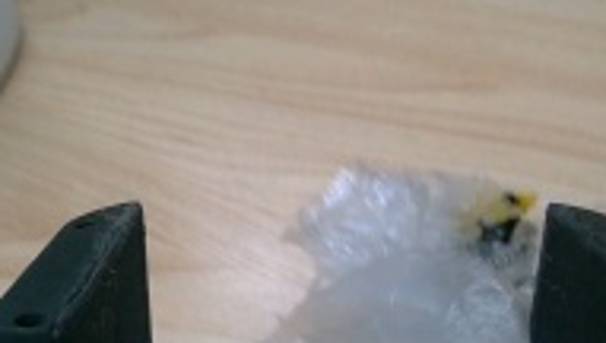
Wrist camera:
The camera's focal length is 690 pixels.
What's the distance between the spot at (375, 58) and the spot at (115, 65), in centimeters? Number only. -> 10.4
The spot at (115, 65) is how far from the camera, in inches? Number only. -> 11.0
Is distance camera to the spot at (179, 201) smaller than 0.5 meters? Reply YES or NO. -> YES
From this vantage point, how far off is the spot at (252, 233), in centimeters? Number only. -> 21.9
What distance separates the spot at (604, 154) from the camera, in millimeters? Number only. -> 219
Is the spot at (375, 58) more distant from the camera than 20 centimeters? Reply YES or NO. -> YES
